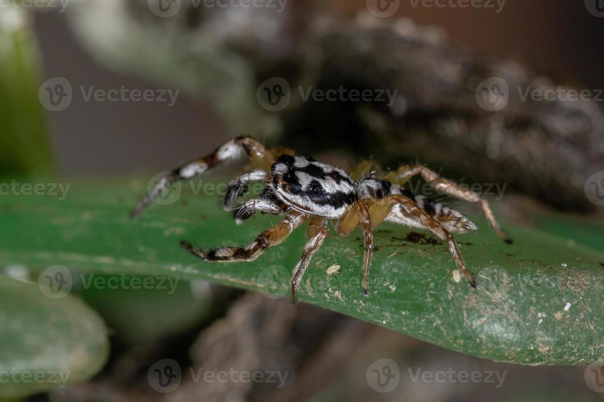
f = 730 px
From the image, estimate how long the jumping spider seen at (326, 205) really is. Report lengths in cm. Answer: Around 1.3 centimetres long.
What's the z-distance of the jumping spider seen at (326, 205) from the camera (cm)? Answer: Around 2.8 centimetres.
